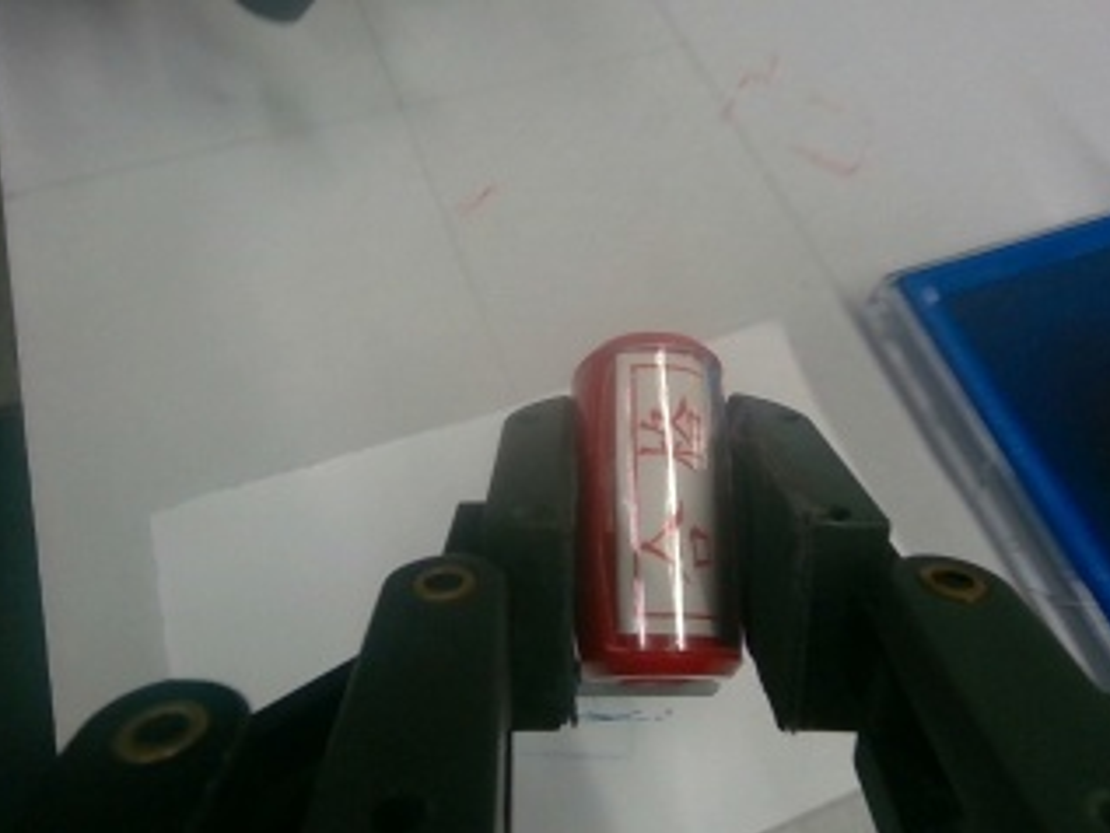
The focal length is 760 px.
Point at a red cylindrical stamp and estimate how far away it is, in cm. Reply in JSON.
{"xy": [660, 617], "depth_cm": 8.4}
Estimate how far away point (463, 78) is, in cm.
22.7
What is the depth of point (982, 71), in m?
0.244
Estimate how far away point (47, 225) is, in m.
0.194
